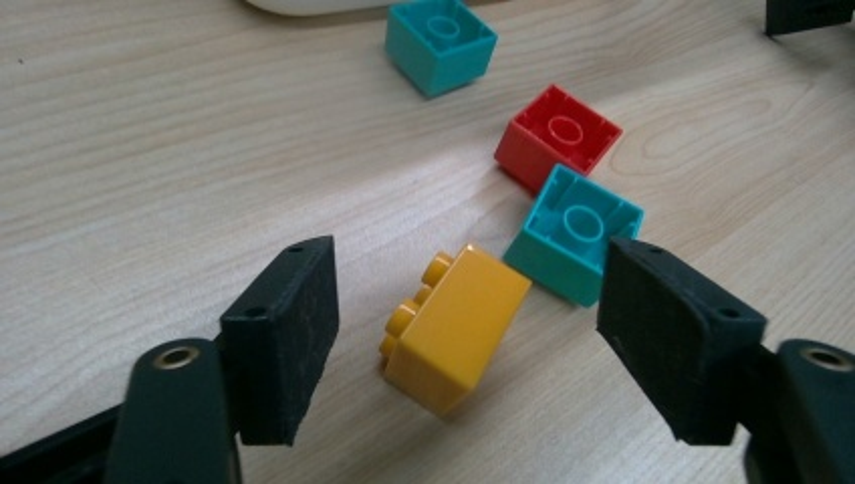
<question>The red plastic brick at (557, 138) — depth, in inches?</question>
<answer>5.9 in</answer>
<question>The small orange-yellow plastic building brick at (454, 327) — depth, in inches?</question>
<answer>3.8 in</answer>
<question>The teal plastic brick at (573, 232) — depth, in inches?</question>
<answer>5.1 in</answer>
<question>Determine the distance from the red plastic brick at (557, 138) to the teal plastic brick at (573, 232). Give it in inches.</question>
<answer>1.5 in</answer>
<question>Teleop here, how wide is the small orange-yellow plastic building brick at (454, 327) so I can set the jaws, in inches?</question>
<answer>0.9 in</answer>
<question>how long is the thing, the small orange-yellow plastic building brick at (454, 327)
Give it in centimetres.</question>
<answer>4.1 cm</answer>
